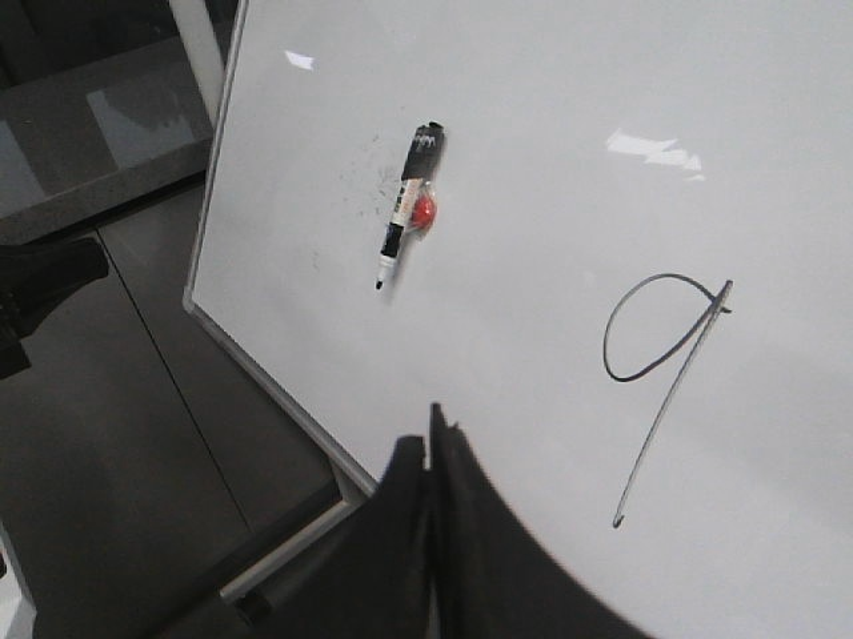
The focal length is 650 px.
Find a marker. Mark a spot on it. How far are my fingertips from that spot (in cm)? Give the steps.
Where the fingertips would meet: at (439, 484), depth ≈ 11.7 cm
Marker: at (424, 152), depth ≈ 52.0 cm
Forward = object depth − fingertip depth = 52.0 − 11.7 = 40.3 cm
Right of the fingertips ≈ -0.1 cm
Down from the fingertips ≈ -15.2 cm
Distance = √(forward² + right² + down²) = √(40.3² + (-0.1)² + (-15.2)²) = 43.1 cm
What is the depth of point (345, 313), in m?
0.626
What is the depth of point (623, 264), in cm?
41.1
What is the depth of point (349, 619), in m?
0.064
